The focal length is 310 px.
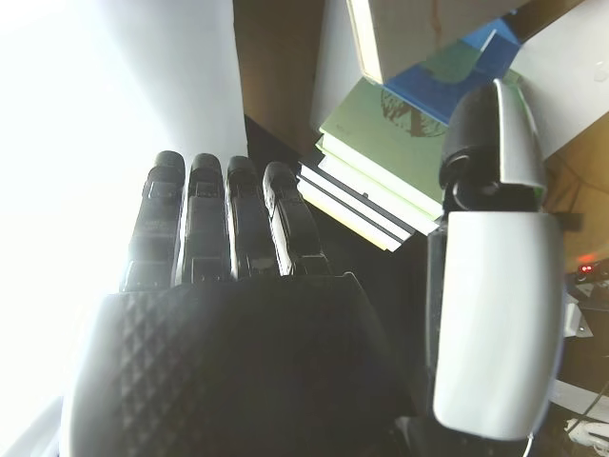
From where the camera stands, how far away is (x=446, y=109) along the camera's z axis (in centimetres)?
29.3

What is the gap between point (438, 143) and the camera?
31.9 centimetres
